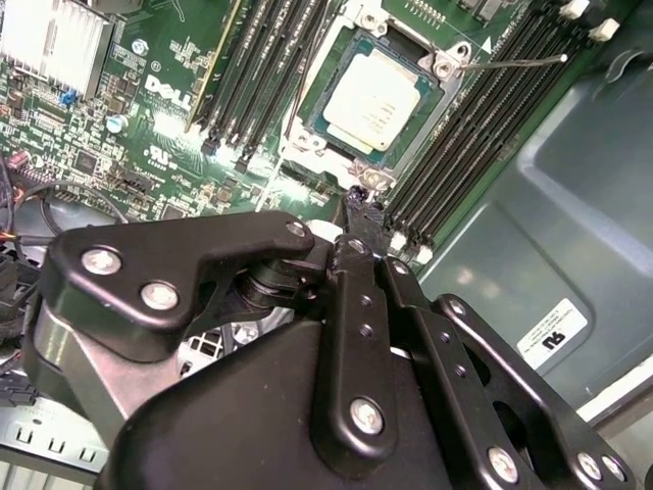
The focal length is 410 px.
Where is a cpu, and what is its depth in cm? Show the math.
Location: (372, 99)
Endpoints: (351, 137), (396, 63)
Span in pixels = sqrt((396 - 351)**2 + (137 - 63)**2) = 87 px
Actual span ~ 4.4 cm
Distance = focal length * actual span / span in pixels = 410 * 4.4 / 87 = 20.7 cm
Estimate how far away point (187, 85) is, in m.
0.220
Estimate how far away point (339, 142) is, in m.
0.230
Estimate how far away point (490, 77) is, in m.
0.217
